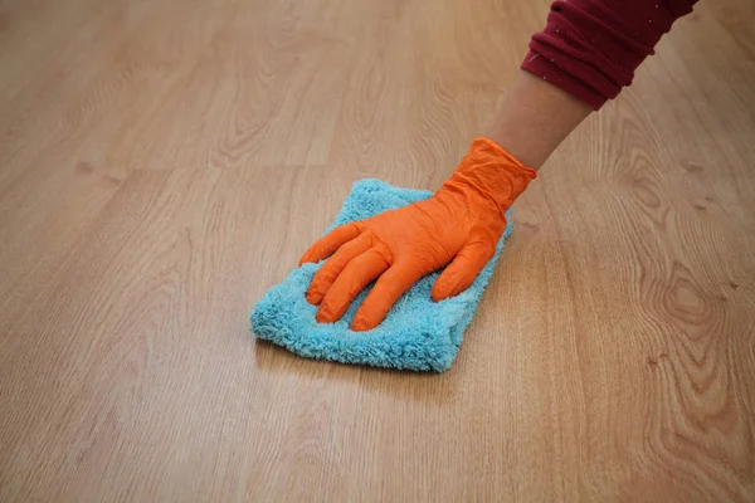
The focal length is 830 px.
Question: Any idea how wide the cleaning cloth at <404, 322> is? Roughly is fine.
Answer: 7 in

Question: distance the cleaning cloth at <404, 322> and the orange rubber glove at <419, 239>
Roughly is fine.
Answer: 3 in

Question: Say the depth of the orange rubber glove. Roughly is fine.
Answer: 25 in

